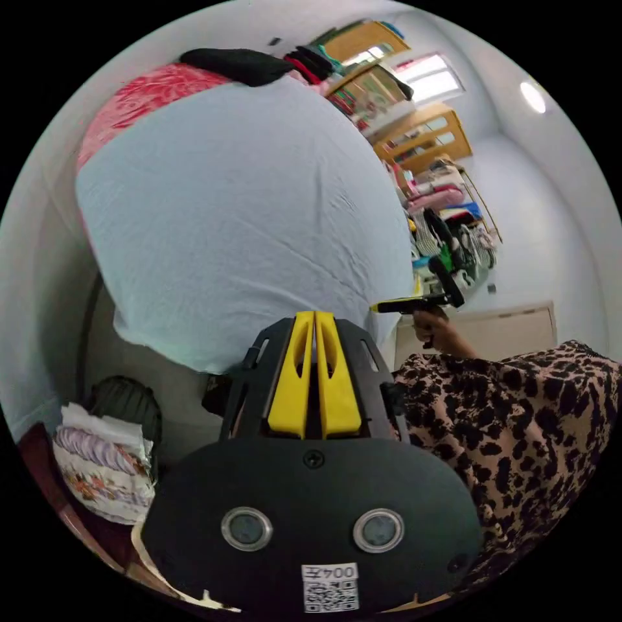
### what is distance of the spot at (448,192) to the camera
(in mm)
Depth: 1669 millimetres.

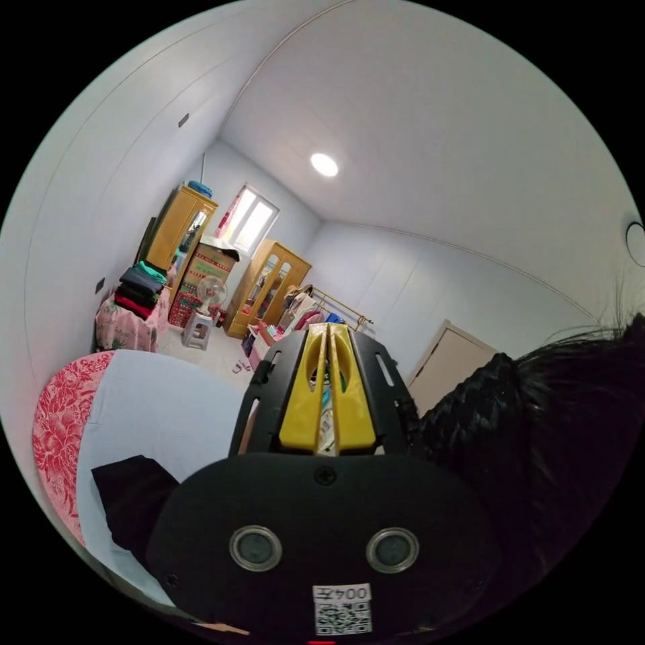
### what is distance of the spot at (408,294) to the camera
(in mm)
Depth: 2608 millimetres.

